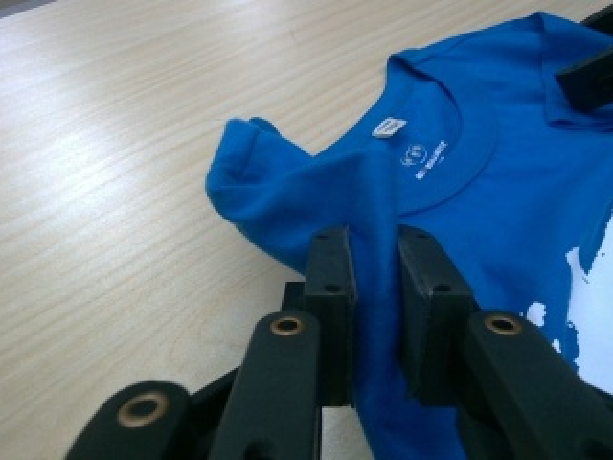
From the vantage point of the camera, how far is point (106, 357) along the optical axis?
150 millimetres

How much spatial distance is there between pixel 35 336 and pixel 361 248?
5.05 inches

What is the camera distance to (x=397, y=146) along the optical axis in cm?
20.5

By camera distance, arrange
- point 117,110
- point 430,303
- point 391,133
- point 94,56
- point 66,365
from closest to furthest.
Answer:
point 430,303 < point 66,365 < point 391,133 < point 117,110 < point 94,56

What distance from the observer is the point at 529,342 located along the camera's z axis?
64mm

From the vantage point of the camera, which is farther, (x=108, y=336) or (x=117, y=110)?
(x=117, y=110)

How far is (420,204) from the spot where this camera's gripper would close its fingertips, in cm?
7.8

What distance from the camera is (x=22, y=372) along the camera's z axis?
0.493ft

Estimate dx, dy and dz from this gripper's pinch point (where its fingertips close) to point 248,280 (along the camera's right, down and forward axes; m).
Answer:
(-0.040, 0.012, 0.051)

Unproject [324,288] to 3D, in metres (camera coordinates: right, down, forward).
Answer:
(0.004, 0.011, 0.080)

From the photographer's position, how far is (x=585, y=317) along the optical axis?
5.31 inches

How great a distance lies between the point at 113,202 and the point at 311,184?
0.362 ft

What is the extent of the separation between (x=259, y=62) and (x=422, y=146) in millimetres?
122

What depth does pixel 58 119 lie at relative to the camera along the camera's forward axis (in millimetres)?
242

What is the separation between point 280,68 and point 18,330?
189 millimetres

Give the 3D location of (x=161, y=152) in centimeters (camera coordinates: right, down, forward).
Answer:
(-7.3, -3.9, 21.6)

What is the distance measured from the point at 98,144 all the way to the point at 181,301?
0.114 metres

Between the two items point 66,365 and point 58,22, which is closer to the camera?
point 66,365

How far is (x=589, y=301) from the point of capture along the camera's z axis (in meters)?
0.140

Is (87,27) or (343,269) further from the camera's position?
(87,27)

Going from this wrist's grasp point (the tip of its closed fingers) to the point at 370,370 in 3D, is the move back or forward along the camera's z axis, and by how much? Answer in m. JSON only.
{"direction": "back", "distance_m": 0.023}

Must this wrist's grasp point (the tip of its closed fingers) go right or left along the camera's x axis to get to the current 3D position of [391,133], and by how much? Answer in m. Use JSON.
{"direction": "right", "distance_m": 0.025}

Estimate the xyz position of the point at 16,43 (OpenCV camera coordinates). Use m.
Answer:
(-0.203, -0.131, 0.304)

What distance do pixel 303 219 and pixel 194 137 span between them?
110 millimetres

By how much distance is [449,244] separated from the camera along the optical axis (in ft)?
0.555

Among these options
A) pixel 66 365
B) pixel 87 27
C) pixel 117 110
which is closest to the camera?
pixel 66 365

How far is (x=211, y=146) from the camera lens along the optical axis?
0.706 feet
